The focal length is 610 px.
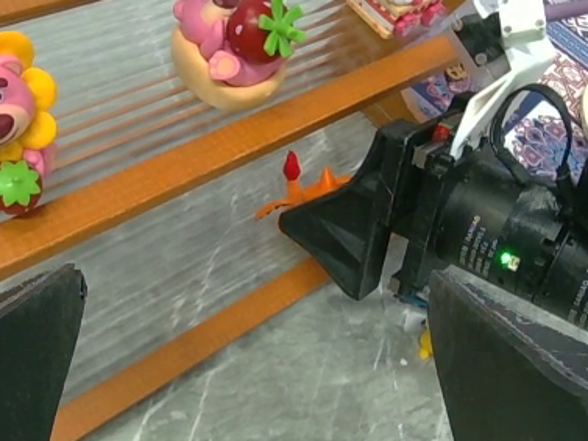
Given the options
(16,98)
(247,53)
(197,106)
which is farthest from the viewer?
(197,106)

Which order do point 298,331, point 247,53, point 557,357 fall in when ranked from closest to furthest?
1. point 557,357
2. point 247,53
3. point 298,331

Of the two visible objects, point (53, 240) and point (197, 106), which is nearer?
point (53, 240)

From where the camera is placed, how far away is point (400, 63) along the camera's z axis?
0.347 m

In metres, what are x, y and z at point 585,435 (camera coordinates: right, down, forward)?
(0.035, 0.026, 0.074)

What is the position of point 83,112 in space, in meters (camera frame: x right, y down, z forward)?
(-0.099, -0.050, 0.282)

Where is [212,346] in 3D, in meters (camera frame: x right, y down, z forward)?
(-0.050, 0.077, 0.373)

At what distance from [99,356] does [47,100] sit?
19.3 centimetres

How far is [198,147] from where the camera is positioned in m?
0.279

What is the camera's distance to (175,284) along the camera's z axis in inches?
16.18

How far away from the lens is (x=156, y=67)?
11.95 inches

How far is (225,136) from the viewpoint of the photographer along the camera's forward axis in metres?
0.285

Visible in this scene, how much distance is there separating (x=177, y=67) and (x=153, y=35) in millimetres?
30

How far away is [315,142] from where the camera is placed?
509mm

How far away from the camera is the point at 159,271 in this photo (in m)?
0.412

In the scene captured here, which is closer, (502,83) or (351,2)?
(502,83)

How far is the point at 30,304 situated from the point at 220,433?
0.905 ft

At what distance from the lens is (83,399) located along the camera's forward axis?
33.6 centimetres

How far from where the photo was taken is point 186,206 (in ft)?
1.457

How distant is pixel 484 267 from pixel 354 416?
152 millimetres

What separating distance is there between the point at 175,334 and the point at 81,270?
0.075 meters

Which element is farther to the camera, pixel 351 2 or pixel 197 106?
pixel 351 2

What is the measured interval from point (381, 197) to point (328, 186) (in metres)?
0.118
